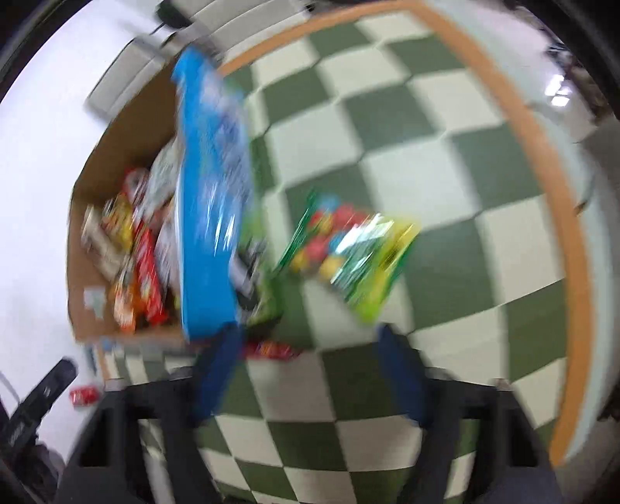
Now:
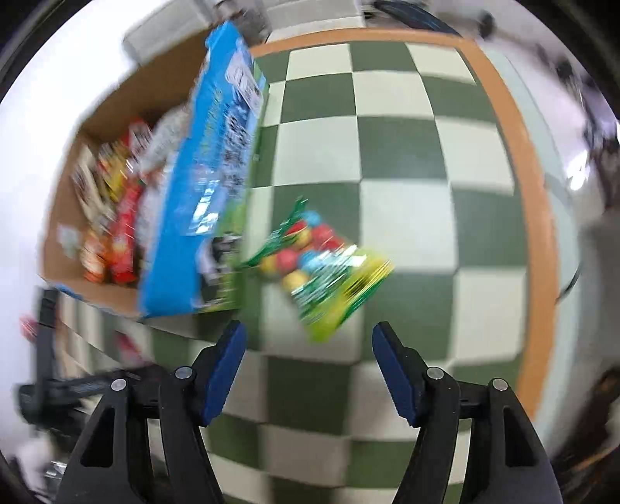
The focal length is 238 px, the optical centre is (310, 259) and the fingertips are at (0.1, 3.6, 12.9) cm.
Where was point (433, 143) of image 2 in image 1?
[413, 103]
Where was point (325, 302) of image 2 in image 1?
[365, 279]
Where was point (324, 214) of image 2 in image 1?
[339, 197]
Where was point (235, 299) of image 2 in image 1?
[276, 305]
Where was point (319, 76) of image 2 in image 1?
[289, 76]
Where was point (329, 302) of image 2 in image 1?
[369, 278]
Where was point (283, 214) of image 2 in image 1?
[298, 212]
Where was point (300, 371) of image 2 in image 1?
[354, 359]
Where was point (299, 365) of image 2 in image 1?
[354, 352]
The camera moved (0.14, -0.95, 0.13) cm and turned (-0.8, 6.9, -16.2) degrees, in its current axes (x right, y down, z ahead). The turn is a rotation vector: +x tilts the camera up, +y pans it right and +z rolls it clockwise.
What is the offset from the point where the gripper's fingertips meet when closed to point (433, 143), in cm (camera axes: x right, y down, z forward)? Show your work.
In image 1: (413, 103)
Lens distortion: too large to triangulate
Depth by eye ≈ 15.1 cm
Right of the camera ≈ 9.6 cm
Down from the camera ≈ -9.0 cm
Offset = (right, down, depth) - fingertips = (9.6, -9.0, 15.1) - (0.1, 3.6, 12.9) = (9.5, -12.6, 2.2) cm
Would closing now pinch that exact spot? no
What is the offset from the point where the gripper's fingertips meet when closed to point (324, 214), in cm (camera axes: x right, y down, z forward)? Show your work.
In image 1: (339, 197)
Lens distortion: too large to triangulate
Depth by eye ≈ 16.6 cm
Right of the camera = (x - centre x) × depth / focal length = (324 - 310) × 16.6 / 238 = 1.0 cm
Down from the camera = (y - centre y) × depth / focal length = (214 - 259) × 16.6 / 238 = -3.1 cm
Offset = (right, down, depth) - fingertips = (1.0, -3.1, 16.6) - (0.1, 3.6, 12.9) = (0.9, -6.7, 3.7) cm
Would closing now pinch that exact spot? no
